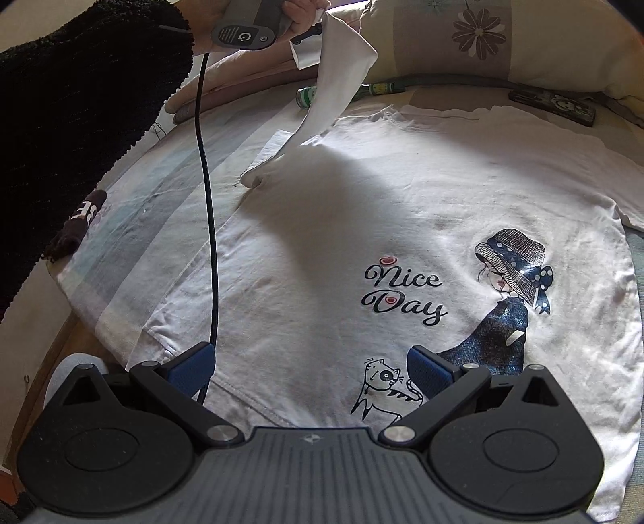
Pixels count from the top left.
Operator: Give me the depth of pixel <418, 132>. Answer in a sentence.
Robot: From the viewpoint of this photo, pixel <418, 132> is 36.8 cm away.
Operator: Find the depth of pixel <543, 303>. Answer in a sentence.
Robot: The camera's distance to pixel <543, 303> comes out to 17.1 cm.
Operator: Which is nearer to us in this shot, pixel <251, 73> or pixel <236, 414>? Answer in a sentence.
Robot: Between pixel <251, 73> and pixel <236, 414>, the one that comes first in depth is pixel <236, 414>.
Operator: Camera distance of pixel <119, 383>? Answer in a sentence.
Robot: The distance between the lens and pixel <119, 383> is 7.5 cm.
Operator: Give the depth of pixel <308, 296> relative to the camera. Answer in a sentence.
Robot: The camera depth at pixel <308, 296> is 26.2 cm.
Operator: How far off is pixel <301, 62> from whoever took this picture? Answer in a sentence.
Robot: Pixel <301, 62> is at a depth of 32.1 cm.
